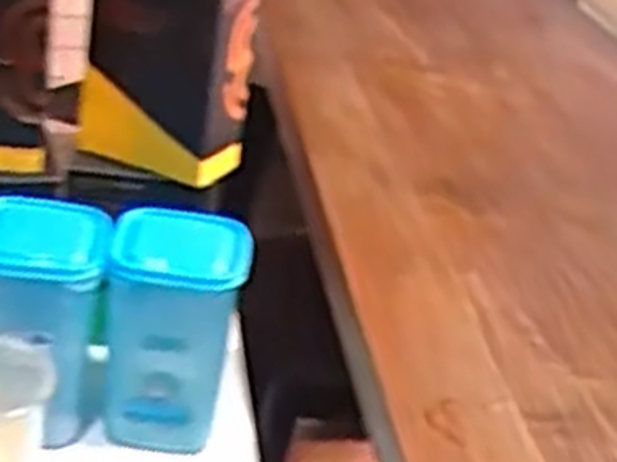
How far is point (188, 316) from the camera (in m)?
0.825
